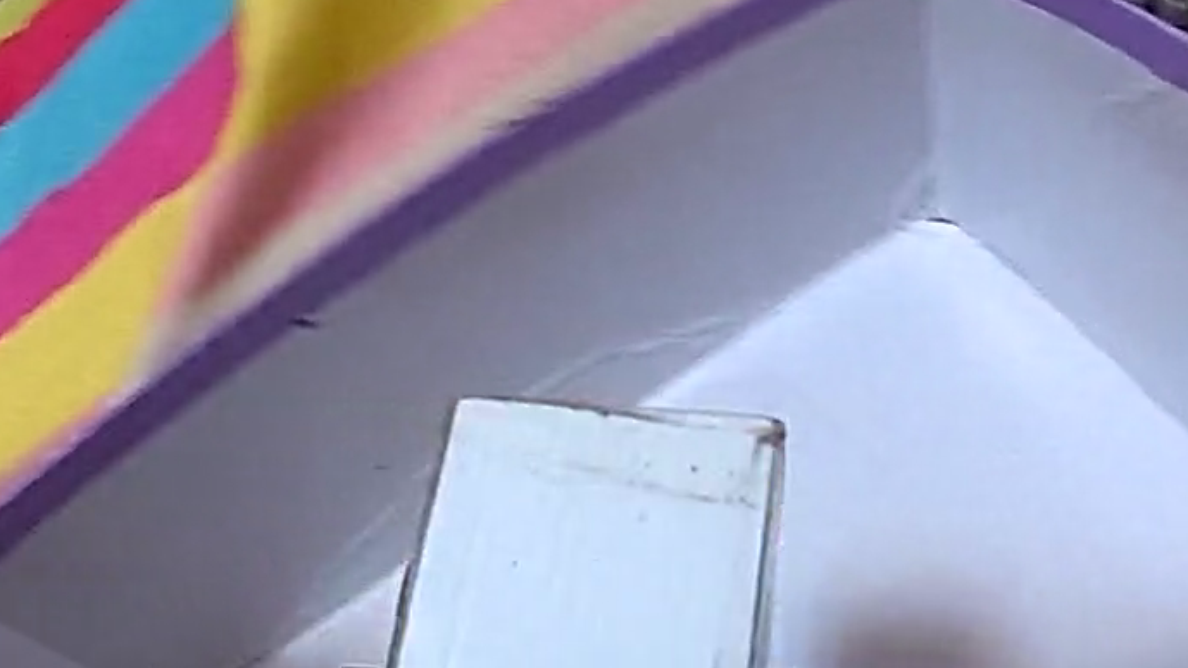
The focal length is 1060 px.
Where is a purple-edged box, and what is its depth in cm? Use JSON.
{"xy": [404, 228], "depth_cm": 22.9}
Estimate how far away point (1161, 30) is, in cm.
19.0
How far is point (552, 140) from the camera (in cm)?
23.2
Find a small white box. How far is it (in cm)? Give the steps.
Location: (592, 608)
Endpoints: (404, 579), (768, 626)
Apparent size = sqrt((768 - 404)^2 + (626 - 579)^2) = 367 px
Physical size ≈ 3.9 cm
Depth = focal length * physical size / apparent size = 1060 * 3.9 / 367 = 11.3 cm
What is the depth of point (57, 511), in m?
0.22
